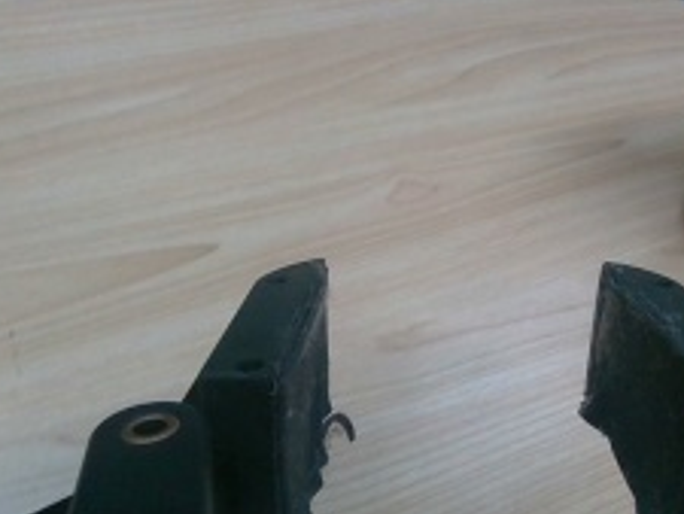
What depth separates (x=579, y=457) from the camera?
0.182 metres

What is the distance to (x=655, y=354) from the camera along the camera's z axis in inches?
3.24

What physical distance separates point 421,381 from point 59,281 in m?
0.114

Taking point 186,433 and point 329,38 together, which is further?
point 329,38

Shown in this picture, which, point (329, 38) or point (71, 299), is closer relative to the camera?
point (71, 299)

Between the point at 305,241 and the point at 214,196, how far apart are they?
1.47 inches

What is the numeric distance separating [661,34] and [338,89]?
0.184 metres

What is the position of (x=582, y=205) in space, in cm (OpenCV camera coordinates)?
(9.3, -2.0, 25.1)

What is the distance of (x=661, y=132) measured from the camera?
0.285 meters

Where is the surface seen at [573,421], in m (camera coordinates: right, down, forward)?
(0.069, 0.049, 0.190)

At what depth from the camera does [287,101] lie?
0.273 meters

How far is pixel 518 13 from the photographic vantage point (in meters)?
0.337

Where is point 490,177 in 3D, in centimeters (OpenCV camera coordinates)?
(5.9, -3.1, 25.6)

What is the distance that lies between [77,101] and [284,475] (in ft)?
0.733

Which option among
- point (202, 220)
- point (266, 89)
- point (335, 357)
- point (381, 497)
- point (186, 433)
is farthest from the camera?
point (266, 89)

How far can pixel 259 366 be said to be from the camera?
7.8cm

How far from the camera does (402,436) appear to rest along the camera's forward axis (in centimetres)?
18.4

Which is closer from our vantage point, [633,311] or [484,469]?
[633,311]

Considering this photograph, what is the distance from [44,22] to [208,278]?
0.503ft

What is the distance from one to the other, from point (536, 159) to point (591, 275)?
0.195ft

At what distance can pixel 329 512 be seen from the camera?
0.554 feet

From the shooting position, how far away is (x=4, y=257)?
213mm

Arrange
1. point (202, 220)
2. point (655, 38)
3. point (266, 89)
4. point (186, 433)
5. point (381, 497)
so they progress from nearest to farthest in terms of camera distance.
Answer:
1. point (186, 433)
2. point (381, 497)
3. point (202, 220)
4. point (266, 89)
5. point (655, 38)
